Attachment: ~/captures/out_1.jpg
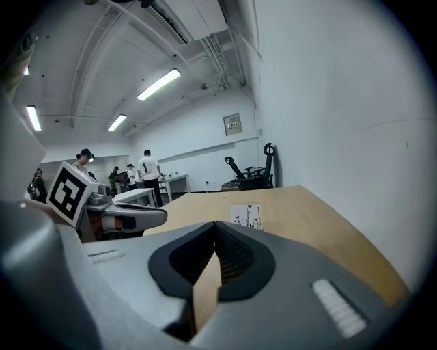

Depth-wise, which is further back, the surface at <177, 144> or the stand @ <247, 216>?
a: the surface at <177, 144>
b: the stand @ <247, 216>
a: the surface at <177, 144>
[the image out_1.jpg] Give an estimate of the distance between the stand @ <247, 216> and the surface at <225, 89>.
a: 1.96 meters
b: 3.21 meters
b: 3.21 meters
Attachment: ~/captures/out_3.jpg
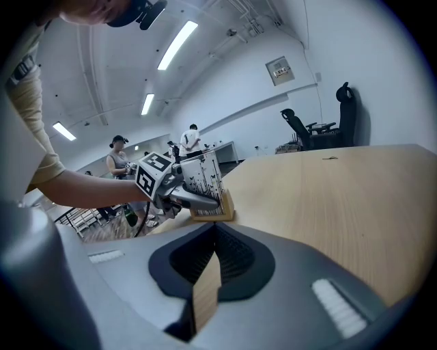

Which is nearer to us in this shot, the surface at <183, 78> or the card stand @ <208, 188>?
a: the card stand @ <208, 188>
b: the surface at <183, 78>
a: the card stand @ <208, 188>
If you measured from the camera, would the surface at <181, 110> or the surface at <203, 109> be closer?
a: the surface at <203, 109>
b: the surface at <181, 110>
a: the surface at <203, 109>
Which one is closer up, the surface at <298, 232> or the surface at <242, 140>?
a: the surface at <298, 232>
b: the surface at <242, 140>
a: the surface at <298, 232>
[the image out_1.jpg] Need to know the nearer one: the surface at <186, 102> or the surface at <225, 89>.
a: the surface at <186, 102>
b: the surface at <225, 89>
b: the surface at <225, 89>
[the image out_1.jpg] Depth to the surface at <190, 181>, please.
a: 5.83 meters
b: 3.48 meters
b: 3.48 meters
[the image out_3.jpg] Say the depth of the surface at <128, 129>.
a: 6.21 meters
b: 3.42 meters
b: 3.42 meters
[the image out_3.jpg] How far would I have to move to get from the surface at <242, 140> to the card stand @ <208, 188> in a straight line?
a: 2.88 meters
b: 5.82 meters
a: 2.88 meters
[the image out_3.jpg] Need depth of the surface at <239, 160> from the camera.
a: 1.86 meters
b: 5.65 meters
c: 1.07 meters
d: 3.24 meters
d: 3.24 meters
